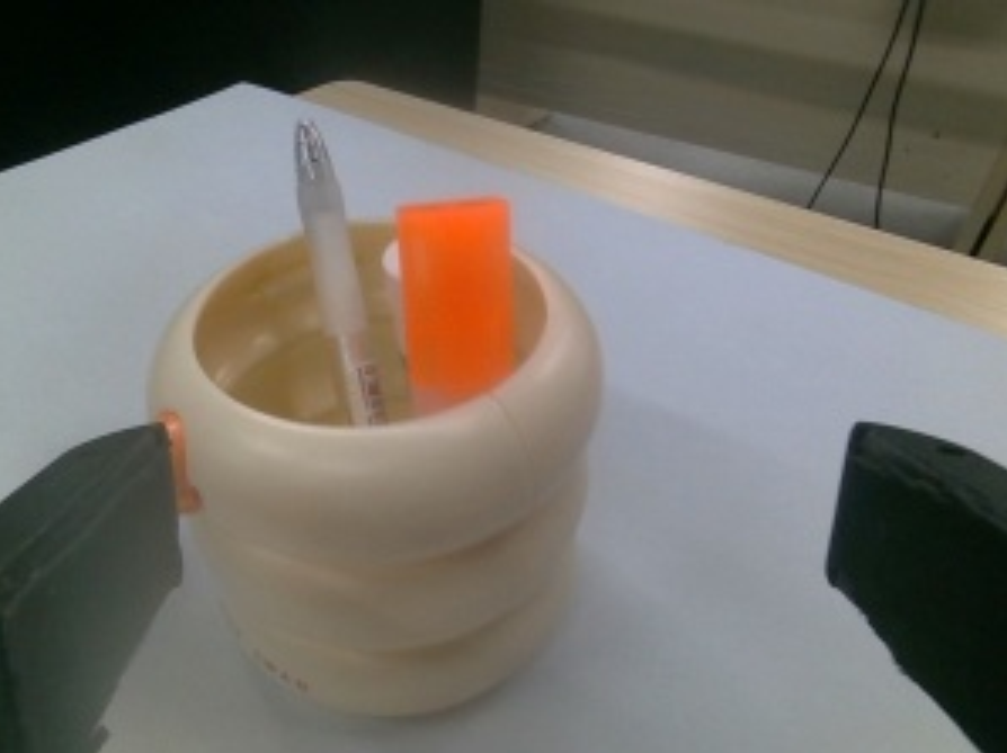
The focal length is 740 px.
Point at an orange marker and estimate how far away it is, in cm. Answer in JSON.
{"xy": [457, 271], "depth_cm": 15.2}
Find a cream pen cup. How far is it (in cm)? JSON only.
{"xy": [383, 531], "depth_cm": 13.7}
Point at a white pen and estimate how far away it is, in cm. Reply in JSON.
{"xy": [315, 190], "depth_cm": 17.7}
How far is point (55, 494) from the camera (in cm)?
7.6
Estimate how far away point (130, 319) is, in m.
0.332
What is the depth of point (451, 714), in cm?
19.3
